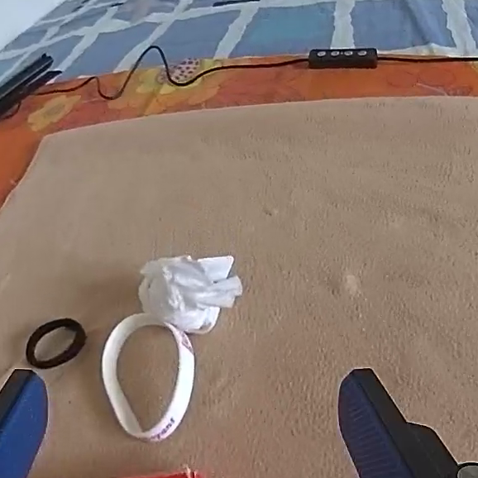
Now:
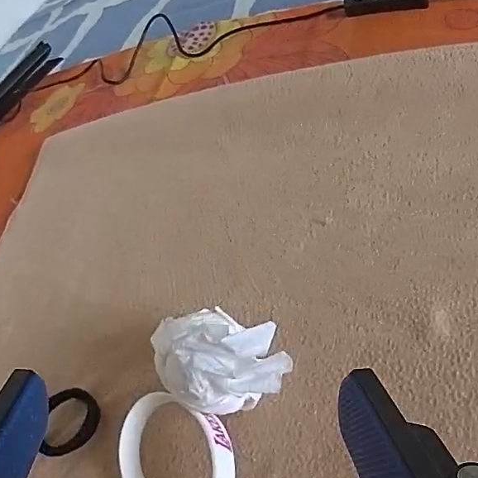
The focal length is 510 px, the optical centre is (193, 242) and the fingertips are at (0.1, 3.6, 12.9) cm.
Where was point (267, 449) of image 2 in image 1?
[217, 361]
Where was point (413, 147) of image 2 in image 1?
[343, 166]
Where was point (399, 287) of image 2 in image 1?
[322, 257]
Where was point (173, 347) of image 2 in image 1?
[160, 268]
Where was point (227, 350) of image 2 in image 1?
[200, 270]
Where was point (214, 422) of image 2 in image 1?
[182, 334]
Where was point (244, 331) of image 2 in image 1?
[212, 259]
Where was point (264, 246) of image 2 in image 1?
[225, 224]
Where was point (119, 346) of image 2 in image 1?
[105, 289]
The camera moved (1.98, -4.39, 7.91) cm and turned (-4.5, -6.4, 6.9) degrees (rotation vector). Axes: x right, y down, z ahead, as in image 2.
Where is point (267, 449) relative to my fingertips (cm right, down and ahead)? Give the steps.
Match in image 1: (217, 361)
Lens distortion: too large to triangulate
Depth by eye ~ 19.1 cm
Right of the camera ~ 3.0 cm
Down from the camera ~ 8.3 cm
Offset = (right, down, depth) - fingertips = (3.0, 8.3, 19.1) - (0.1, 3.6, 12.9) = (2.9, 4.7, 6.2) cm
Between the fingers? no
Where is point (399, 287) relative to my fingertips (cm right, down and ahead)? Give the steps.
Match in image 1: (322, 257)
Lens distortion: noticeable, but triangulation still works here
Without the rotation = (322, 257) rotated by (4.5, 6.4, -6.9) degrees = (383, 197)
Parallax in y = 197 - 287 = -90 px
Pixels from centre = 197 - 242 = -45 px
Depth = (focal length * move down - pixels from centre * move ahead) / parallax = (510 * (-4.39) - (-45) * 7.91) / (-90) = (-2238.9 - (-355.95)) / (-90) = -1882.95 / (-90) = 20.9 cm
Right of the camera ~ 9.0 cm
Down from the camera ~ 1.9 cm
Offset = (right, down, depth) - fingertips = (9.0, 1.9, 20.9) - (0.1, 3.6, 12.9) = (8.9, -1.7, 8.0) cm
Between the fingers? no
